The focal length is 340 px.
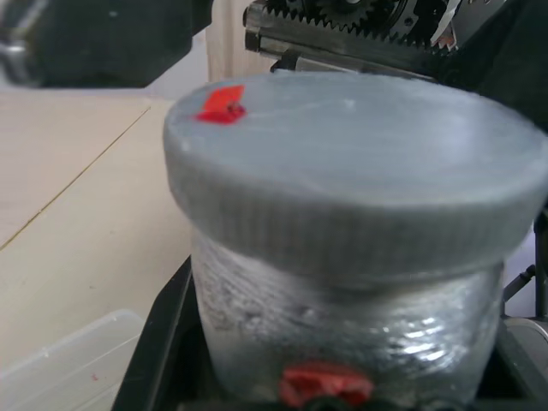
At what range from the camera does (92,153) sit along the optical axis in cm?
45.4

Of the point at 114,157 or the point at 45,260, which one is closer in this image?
the point at 45,260

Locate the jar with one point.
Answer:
(342, 343)

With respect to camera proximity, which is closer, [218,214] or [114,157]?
[218,214]

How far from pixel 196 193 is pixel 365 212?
0.030m

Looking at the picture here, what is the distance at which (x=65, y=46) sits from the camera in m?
0.065

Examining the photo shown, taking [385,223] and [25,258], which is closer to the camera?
[385,223]

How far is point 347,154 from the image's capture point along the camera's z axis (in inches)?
2.47

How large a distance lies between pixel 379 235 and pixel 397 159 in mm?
17

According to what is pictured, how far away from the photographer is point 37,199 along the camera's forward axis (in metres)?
0.356

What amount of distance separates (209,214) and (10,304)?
26.3 cm

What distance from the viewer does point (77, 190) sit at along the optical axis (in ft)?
1.228

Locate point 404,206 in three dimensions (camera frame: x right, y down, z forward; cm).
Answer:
(2.1, 0.0, 5.3)

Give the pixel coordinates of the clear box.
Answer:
[60, 368]

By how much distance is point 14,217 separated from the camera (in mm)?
328

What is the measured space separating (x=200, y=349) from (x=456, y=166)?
0.059 metres

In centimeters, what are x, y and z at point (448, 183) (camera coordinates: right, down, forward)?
(3.0, -0.4, 5.8)

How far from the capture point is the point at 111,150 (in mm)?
466

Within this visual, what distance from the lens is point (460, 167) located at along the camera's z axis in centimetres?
6.1
